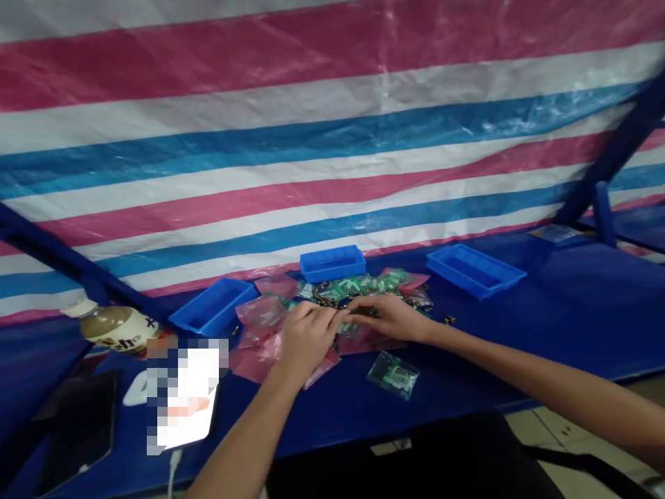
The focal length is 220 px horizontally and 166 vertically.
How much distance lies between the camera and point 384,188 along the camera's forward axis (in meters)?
0.480

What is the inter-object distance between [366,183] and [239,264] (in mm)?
394

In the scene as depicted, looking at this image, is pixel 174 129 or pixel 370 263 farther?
pixel 370 263

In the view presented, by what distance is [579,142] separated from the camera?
1.483 ft

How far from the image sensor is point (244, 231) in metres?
0.507

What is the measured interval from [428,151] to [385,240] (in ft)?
0.889

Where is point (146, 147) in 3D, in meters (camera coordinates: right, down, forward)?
(-0.310, -0.224, 0.364)

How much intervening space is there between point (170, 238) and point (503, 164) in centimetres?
75.4

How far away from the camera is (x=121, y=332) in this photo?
33.5 centimetres

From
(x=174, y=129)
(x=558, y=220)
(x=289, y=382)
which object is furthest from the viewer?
(x=558, y=220)

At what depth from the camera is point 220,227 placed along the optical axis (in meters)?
0.482

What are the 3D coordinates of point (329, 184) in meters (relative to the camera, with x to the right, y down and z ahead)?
(-0.007, -0.182, 0.463)

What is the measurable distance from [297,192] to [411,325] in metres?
0.398

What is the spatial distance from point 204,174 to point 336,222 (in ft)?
1.006

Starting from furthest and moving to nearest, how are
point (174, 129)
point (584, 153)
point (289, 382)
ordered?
point (584, 153)
point (174, 129)
point (289, 382)

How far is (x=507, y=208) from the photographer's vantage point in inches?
21.45

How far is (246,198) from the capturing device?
45.5cm

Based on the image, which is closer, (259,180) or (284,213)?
(259,180)

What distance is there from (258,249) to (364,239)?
27.5cm

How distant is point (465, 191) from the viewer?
52.1cm

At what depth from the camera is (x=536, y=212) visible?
57.3 centimetres

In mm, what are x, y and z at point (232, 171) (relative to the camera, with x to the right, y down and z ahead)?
(-194, -200, 424)

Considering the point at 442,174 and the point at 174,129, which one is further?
the point at 442,174
